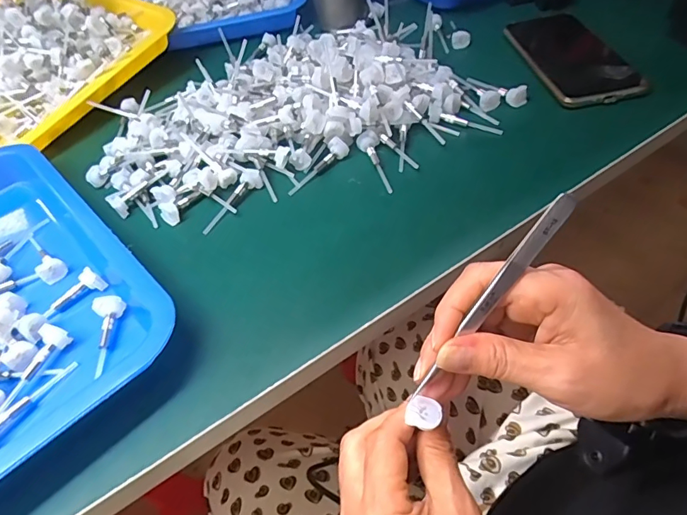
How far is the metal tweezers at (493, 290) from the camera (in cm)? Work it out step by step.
Edge pixels: (571, 195), (411, 398)
True size across the view ≈ 12.8 cm
Apparent size = sqrt((571 - 411)^2 + (398 - 195)^2) = 258 px
Focal length ≈ 470 px
Depth = focal length * true size / apparent size = 470 * 12.8 / 258 = 23.3 cm
